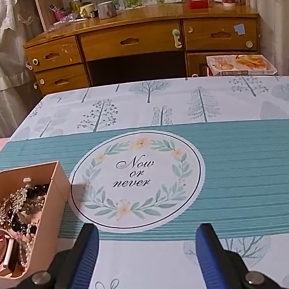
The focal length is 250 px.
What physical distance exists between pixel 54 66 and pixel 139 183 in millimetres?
1115

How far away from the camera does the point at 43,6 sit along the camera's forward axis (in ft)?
4.266

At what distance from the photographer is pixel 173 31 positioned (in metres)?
1.046

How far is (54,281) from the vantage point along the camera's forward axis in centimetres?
7.3

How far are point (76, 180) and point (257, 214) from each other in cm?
26.5

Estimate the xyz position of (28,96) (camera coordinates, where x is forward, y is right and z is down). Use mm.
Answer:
(1383, -692, -298)

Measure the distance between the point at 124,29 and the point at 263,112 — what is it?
2.815 feet

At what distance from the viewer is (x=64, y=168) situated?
40.7 cm

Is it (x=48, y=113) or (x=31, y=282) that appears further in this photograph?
(x=48, y=113)

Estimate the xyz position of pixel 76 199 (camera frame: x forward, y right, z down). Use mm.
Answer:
(346, -97, 77)

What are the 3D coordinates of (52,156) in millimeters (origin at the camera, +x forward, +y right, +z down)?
(442, -169, 20)

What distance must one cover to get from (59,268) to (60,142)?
1.362ft

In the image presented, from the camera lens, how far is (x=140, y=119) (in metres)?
0.482

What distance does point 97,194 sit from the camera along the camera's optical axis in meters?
0.347

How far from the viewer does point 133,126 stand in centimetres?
46.6

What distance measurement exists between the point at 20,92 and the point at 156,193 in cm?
130.7

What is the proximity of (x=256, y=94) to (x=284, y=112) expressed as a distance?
0.273 ft

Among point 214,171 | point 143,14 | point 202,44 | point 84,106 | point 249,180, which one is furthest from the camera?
point 143,14

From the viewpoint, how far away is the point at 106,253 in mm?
270

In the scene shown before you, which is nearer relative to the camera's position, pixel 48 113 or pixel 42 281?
pixel 42 281

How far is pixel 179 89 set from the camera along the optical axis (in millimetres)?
554

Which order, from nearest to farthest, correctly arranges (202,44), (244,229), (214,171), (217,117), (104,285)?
(104,285) → (244,229) → (214,171) → (217,117) → (202,44)
